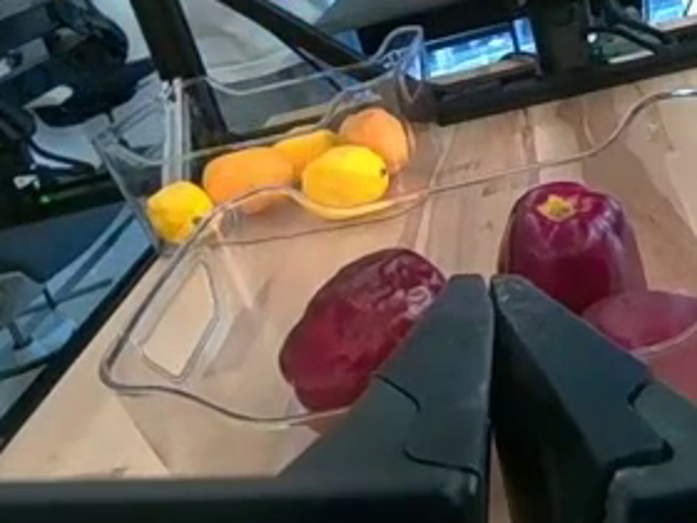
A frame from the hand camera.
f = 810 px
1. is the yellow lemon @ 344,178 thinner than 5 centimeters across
no
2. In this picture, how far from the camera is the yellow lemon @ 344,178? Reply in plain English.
61.2 centimeters from the camera.
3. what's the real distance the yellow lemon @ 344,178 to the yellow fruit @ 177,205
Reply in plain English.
Best guess: 13.7 centimeters.
